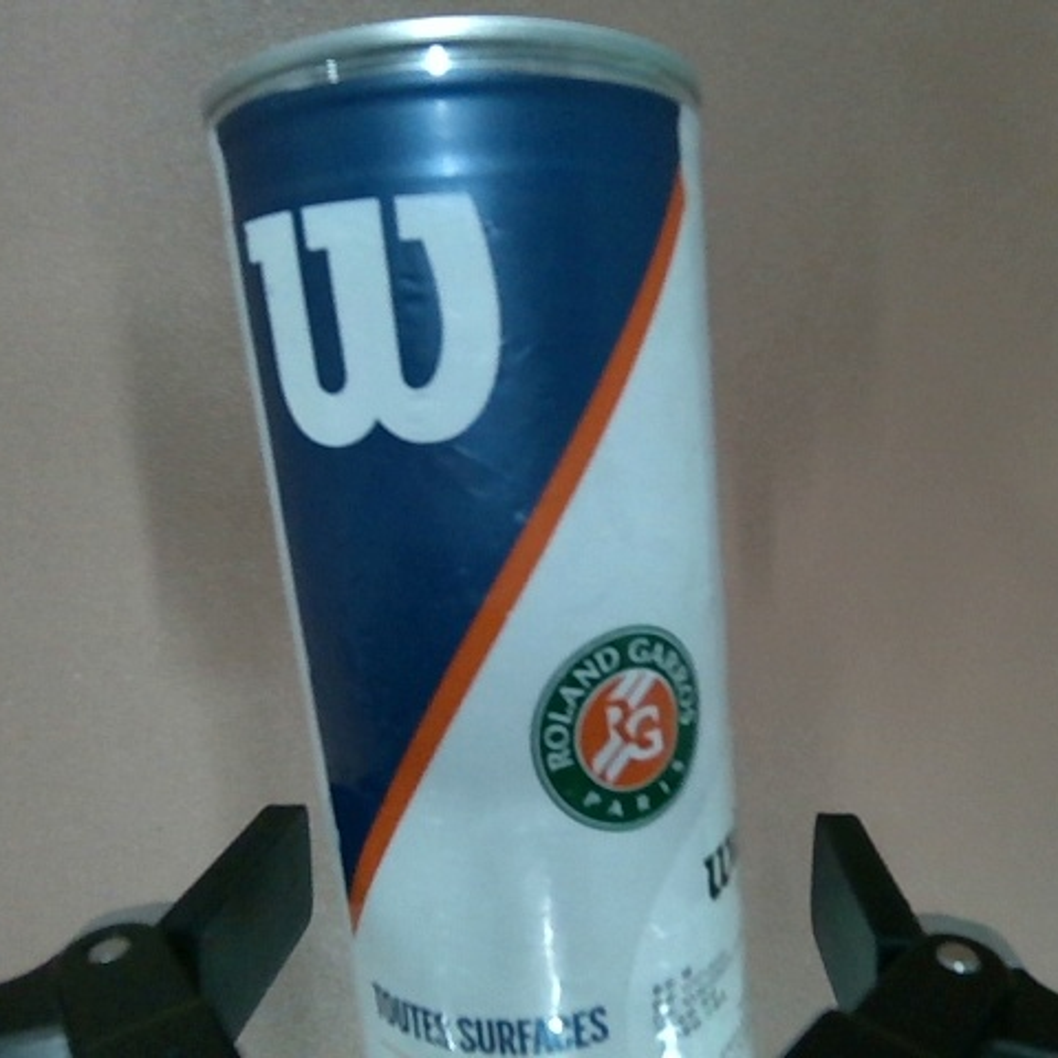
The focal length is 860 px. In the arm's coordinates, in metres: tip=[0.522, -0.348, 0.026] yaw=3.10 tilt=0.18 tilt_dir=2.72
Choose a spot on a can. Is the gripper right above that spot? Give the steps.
Can: at (466, 203)
Going straight down, the gripper lands at: (563, 861)
Offset right in the image ≈ -0.013 m
Offset up in the image ≈ 0.112 m
Image right, in the arm's axes = (cos(yaw), sin(yaw)) = (cos(3.10), sin(3.10)) = (-0.999, 0.042)
Image up, in the arm's axes = (-sin(yaw), cos(yaw)) = (-0.042, -0.999)
Move = offset right * image right + offset up * image up = -0.013 * (-0.999, 0.042) + 0.112 * (-0.042, -0.999) = (0.008, -0.112) m
New position = tip + move = (0.522, -0.348) + (0.008, -0.112) = (0.530, -0.460) m
Distance to move = sqrt(0.008^2 + (-0.112)^2) = 0.112 m
Lined up (within 0.02 m)? 0.112 >= 0.02, so no
